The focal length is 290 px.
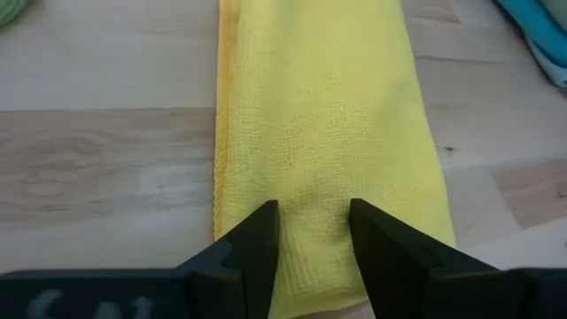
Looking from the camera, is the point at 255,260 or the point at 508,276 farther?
the point at 255,260

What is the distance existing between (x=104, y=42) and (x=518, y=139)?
0.877 ft

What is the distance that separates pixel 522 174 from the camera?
0.19 metres

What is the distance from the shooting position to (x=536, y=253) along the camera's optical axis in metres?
0.16

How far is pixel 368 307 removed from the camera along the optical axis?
0.12 meters

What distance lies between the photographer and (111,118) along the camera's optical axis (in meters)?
0.12

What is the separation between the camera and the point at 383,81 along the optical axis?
0.489 ft

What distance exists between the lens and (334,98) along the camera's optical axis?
0.13 meters

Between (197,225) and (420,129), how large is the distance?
0.386ft

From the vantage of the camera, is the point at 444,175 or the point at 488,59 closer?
the point at 444,175

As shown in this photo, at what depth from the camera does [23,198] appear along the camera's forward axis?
9.4cm

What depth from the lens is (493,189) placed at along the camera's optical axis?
175 millimetres

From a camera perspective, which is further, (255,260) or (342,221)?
(342,221)

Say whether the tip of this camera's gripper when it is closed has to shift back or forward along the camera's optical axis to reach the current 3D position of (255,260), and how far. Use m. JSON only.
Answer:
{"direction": "back", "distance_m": 0.044}

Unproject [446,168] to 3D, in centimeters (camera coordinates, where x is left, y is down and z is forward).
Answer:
(-9.4, 0.4, 16.8)

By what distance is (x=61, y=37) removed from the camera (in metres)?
0.12

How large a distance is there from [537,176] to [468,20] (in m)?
0.16

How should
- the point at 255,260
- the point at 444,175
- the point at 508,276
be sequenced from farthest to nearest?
the point at 444,175
the point at 255,260
the point at 508,276

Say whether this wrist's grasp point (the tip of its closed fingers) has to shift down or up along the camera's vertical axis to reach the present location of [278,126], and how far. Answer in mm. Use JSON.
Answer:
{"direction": "up", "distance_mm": 34}

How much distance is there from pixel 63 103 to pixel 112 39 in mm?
39

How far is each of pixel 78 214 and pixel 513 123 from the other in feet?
0.90

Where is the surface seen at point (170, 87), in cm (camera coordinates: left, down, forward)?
(5.3, -3.4, 13.0)

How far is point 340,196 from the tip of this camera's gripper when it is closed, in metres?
0.01

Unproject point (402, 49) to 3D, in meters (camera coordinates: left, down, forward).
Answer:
(-0.068, -0.066, 0.166)

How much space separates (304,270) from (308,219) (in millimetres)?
18

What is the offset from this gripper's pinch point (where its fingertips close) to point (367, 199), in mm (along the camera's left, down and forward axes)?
(-23, -4, 9)

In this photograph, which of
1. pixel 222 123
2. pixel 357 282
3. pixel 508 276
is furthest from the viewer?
pixel 222 123
